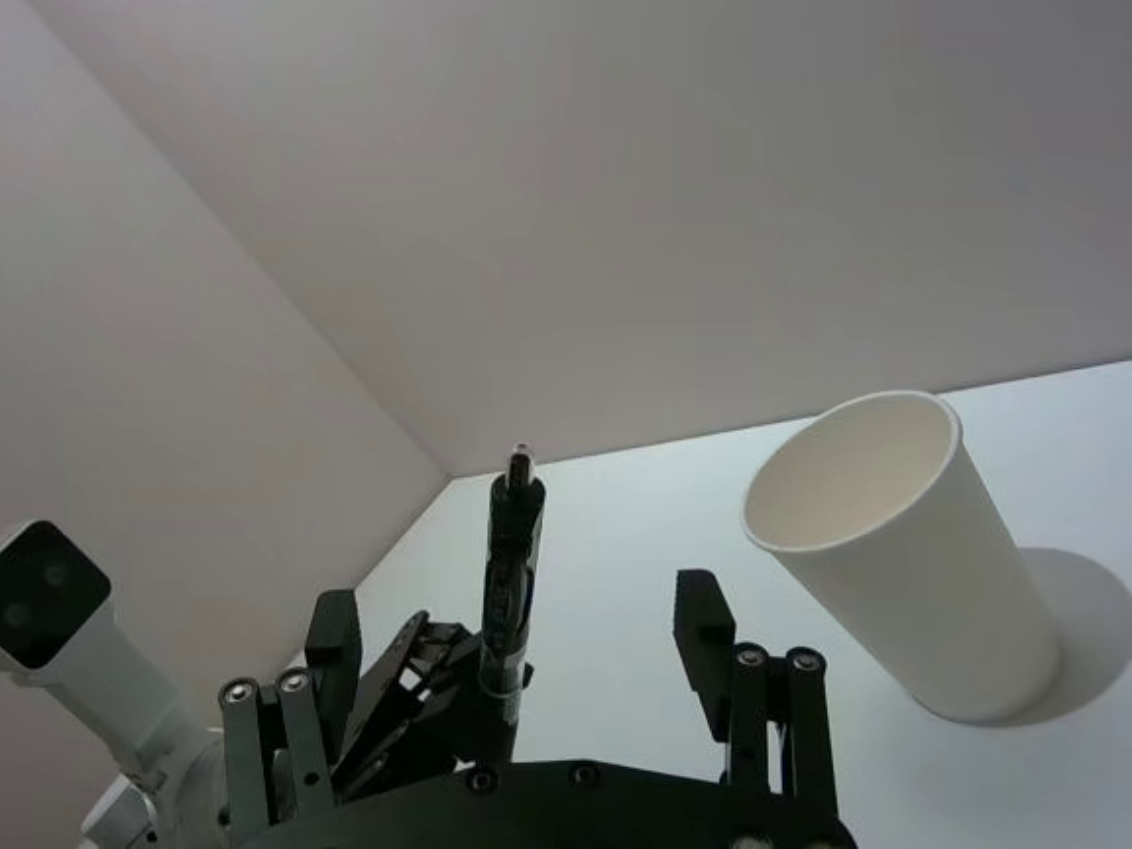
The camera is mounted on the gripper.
How wide is the white paper cup at (908, 565), so I know how far to open the claw, in inches?

2.8

hey which is further back, the black pen at (506, 553) or the white paper cup at (908, 565)

white paper cup

